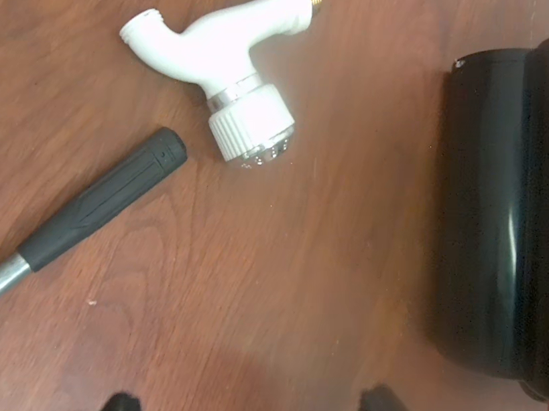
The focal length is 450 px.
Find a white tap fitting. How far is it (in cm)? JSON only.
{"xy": [204, 57], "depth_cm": 20.6}
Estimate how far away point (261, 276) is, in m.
0.245
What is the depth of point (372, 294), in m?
0.288
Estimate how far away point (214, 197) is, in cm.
23.0
